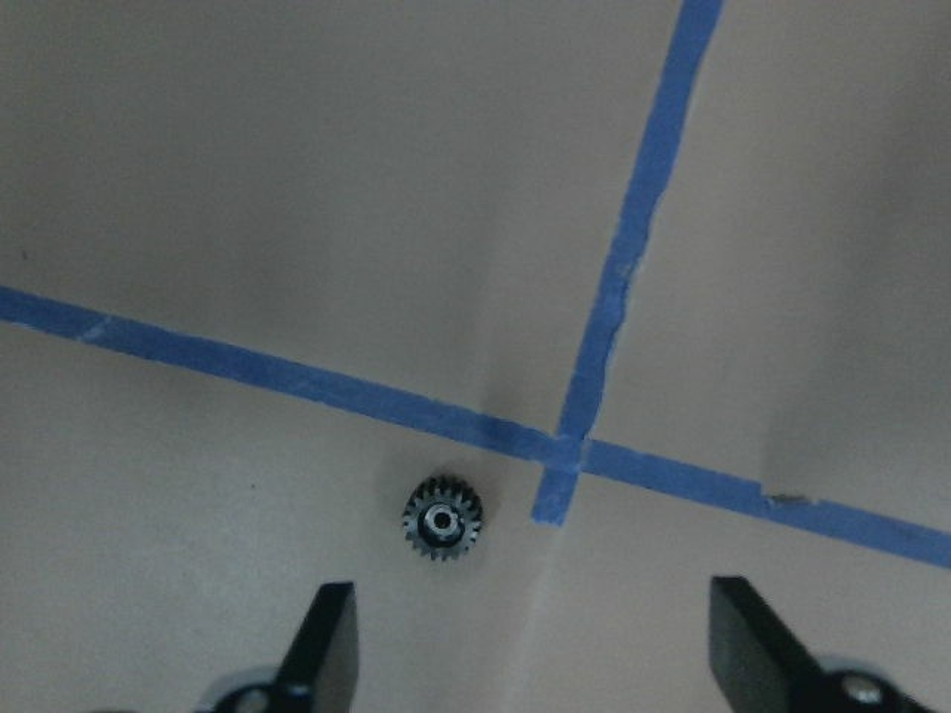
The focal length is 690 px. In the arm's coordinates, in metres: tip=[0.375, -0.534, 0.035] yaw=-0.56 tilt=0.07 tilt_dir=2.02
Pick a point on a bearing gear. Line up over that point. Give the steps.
Bearing gear: at (443, 508)
Spot straight below the gripper: (528, 545)
Gap right in the picture ≈ -0.024 m
Gap up in the picture ≈ 0.013 m
Picture right, in the arm's axes = (cos(yaw), sin(yaw)) = (cos(-0.56), sin(-0.56)) = (0.847, -0.531)
Picture up, in the arm's axes = (-sin(yaw), cos(yaw)) = (0.531, 0.847)
Move = gap right × picture right + gap up × picture up = -0.024 × (0.847, -0.531) + 0.013 × (0.531, 0.847) = (-0.013, 0.024) m
Target = tip + move = (0.375, -0.534) + (-0.013, 0.024) = (0.362, -0.510) m
Distance to move = √((-0.013)² + 0.024²) = 0.027 m
Lined up to begin with (within 0.02 m)? 0.027 ≥ 0.02, so no
